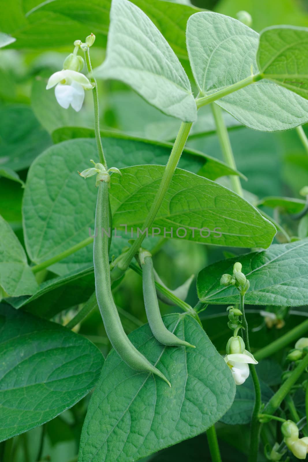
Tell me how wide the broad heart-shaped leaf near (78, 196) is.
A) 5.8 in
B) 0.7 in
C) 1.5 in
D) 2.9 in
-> D
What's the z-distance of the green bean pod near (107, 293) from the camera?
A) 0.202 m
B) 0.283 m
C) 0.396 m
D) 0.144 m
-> B
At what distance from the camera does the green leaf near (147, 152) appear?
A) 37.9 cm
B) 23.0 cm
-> A
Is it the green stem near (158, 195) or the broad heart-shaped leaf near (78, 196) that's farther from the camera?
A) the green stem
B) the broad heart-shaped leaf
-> B
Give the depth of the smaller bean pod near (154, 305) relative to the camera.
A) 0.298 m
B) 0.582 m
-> A
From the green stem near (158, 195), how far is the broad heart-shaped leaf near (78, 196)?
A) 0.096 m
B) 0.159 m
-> A
